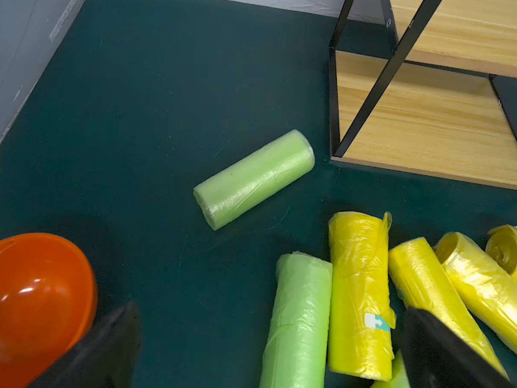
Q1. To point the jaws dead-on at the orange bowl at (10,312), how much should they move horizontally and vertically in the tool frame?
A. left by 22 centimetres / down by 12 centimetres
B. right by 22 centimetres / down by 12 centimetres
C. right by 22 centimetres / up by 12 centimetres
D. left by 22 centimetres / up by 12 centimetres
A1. A

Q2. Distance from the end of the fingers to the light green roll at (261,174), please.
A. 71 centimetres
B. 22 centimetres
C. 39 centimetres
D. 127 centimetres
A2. B

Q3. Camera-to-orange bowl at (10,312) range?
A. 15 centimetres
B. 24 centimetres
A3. B

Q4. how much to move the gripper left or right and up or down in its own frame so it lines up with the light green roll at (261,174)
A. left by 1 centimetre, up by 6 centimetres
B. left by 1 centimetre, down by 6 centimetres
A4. B

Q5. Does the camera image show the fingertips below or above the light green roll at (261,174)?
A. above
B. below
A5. B

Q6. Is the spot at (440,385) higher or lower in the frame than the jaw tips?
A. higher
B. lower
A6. B

